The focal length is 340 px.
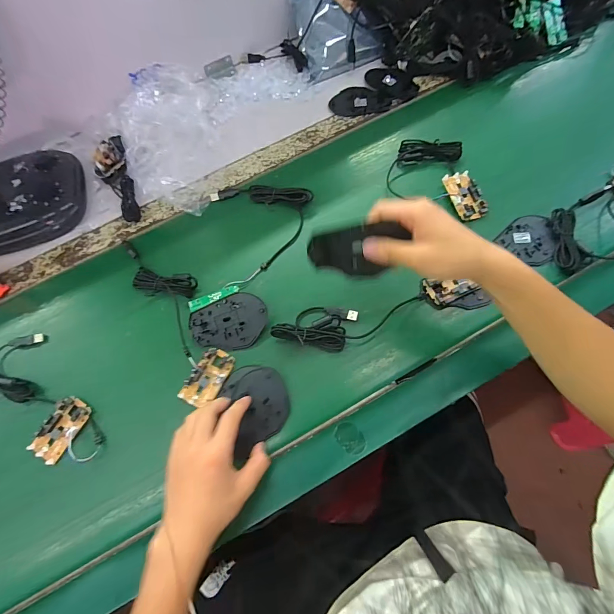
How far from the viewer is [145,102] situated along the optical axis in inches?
24.38

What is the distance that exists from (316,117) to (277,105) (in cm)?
8.4

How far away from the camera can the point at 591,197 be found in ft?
1.710

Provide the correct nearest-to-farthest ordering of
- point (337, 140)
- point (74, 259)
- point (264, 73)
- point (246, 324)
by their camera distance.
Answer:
point (246, 324)
point (74, 259)
point (337, 140)
point (264, 73)

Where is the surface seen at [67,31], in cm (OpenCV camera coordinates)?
(-44.4, -50.7, 62.9)

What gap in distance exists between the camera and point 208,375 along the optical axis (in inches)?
18.19

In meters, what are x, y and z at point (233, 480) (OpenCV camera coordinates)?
(-0.080, 0.190, 0.363)

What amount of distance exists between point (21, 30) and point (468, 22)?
76.7 cm

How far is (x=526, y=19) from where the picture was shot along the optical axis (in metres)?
0.637

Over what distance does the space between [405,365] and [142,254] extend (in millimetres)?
438

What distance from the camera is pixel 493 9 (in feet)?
2.046

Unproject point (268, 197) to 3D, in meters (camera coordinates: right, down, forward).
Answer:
(-0.063, -0.177, 0.554)

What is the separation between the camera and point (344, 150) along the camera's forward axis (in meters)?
0.601

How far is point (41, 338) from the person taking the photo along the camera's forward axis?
50.2 centimetres

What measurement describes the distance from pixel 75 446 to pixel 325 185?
1.737ft

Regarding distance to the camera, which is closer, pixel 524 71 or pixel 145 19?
pixel 524 71

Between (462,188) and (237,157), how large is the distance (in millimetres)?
384

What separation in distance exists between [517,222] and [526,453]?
997 mm

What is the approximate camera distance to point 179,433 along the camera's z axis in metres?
0.396

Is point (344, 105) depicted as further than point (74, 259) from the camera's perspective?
Yes

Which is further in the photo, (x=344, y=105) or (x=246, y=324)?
(x=344, y=105)

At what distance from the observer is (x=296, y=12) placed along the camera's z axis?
0.667 m

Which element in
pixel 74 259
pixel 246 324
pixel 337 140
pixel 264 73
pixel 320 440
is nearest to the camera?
pixel 320 440
